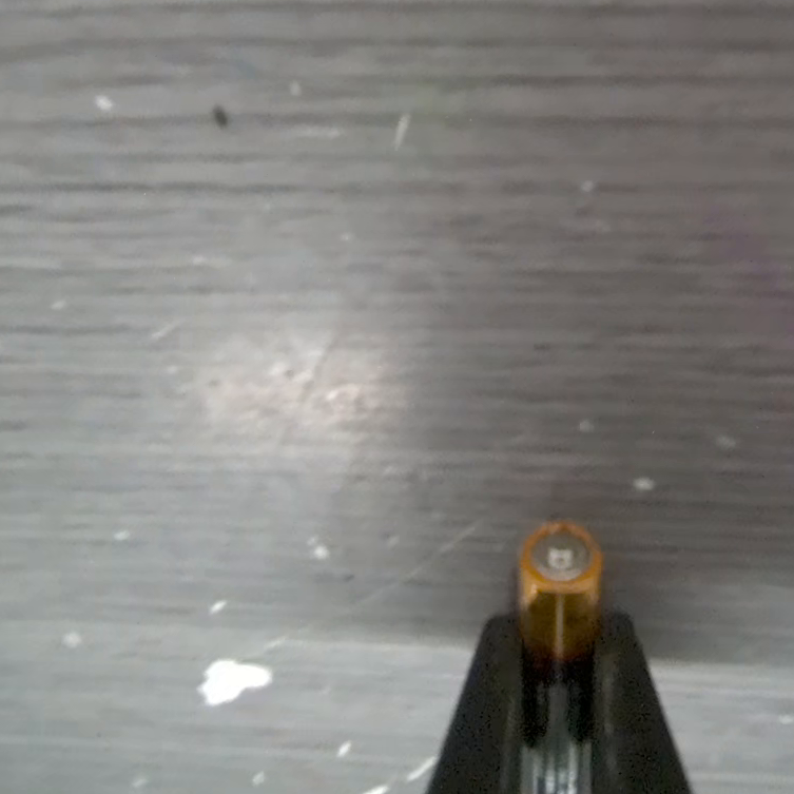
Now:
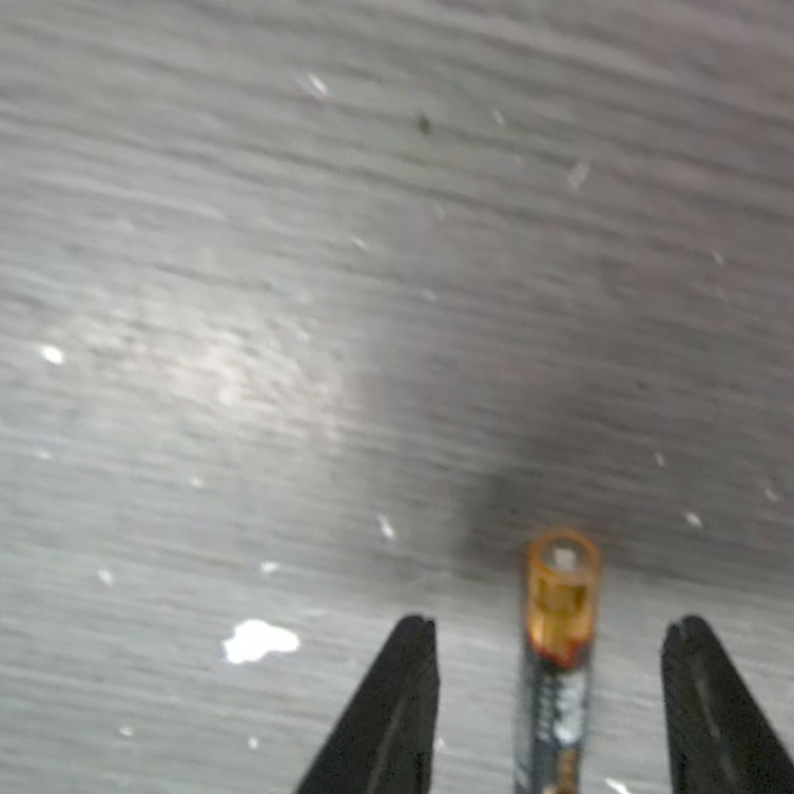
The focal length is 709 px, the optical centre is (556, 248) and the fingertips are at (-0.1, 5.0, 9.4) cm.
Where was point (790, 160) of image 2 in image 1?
[638, 51]
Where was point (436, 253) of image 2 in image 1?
[277, 253]
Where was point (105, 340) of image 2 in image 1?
out of view
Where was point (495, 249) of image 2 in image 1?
[337, 234]
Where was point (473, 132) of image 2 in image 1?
[275, 112]
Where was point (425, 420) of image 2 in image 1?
[321, 431]
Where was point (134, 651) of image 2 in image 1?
[121, 706]
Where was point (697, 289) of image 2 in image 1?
[571, 227]
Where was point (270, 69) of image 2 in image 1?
[51, 99]
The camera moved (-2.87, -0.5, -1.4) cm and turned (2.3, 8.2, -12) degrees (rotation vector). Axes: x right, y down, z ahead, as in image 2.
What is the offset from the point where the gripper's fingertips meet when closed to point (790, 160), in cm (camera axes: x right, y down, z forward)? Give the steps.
Same point in image 1: (638, 51)
Lens distortion: small
Corrected for the turn = (638, 51) rotated by (-2.3, -8.2, 12) degrees = (572, 93)
Shift in x = 572 - 790 = -218 px
Pixels from centre = 572 - 556 = 16 px
Depth = (focal length · move right - pixels from centre · move ahead) / shift = (709 · (-2.87) - 16 · (-1.4)) / (-218) = (-2034.83 - (-22.4)) / (-218) = -2012.43 / (-218) = 9.2 cm
Right of the camera = (x - centre x) · depth / focal length = (790 - 556) · 9.2 / 709 = 3.0 cm
Down from the camera = (y - centre y) · depth / focal length = (160 - 248) · 9.2 / 709 = -1.1 cm
Offset = (right, down, depth) - fingertips = (3.0, -1.1, 9.2) - (-0.1, 5.0, 9.4) = (3.1, -6.1, -0.2) cm
Is that point where the fingertips would close? no
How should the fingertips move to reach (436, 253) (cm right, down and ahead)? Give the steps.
Same point in image 1: (277, 253)
Lens distortion: small
Corrected for the turn = (277, 253) rotated by (-2.3, -8.2, 12) degrees = (155, 209)
Shift in x = 155 - 436 = -281 px
Pixels from centre = 155 - 556 = -401 px
Depth = (focal length · move right - pixels from centre · move ahead) / shift = (709 · (-2.87) - (-401) · (-1.4)) / (-281) = (-2034.83 - 561.4) / (-281) = -2596.23 / (-281) = 9.2 cm
Right of the camera = (x - centre x) · depth / focal length = (436 - 556) · 9.2 / 709 = -1.6 cm
Down from the camera = (y - centre y) · depth / focal length = (253 - 248) · 9.2 / 709 = 0.1 cm
Offset = (right, down, depth) - fingertips = (-1.6, 0.1, 9.2) - (-0.1, 5.0, 9.4) = (-1.5, -4.9, -0.2) cm
Is that point where the fingertips would close? no
